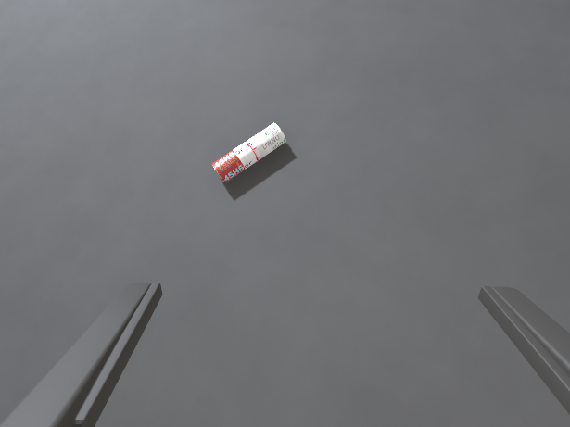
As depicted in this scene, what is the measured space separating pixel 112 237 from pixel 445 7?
416mm

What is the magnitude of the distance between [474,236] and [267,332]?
0.572 ft

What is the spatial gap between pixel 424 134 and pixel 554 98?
0.115 m

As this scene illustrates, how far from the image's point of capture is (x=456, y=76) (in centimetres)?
31.8

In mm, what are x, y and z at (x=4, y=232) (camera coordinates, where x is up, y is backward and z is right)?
(-19, -331, -282)

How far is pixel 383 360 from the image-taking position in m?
0.231

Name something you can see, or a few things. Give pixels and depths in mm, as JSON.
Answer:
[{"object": "battery", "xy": [249, 152], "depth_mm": 298}]

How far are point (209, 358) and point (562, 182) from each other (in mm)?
305

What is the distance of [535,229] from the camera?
250 millimetres

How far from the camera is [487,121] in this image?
0.293 metres

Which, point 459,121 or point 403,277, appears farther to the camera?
point 459,121

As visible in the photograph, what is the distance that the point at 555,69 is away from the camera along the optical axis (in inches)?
11.95

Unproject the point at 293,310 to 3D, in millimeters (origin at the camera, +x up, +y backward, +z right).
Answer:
(-75, -254, 6)

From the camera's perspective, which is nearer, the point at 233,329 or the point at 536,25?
the point at 233,329

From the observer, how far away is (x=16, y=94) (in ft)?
1.369

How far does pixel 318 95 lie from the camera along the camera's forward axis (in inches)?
13.23

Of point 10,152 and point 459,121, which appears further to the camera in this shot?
point 10,152

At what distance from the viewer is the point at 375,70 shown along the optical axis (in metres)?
0.337
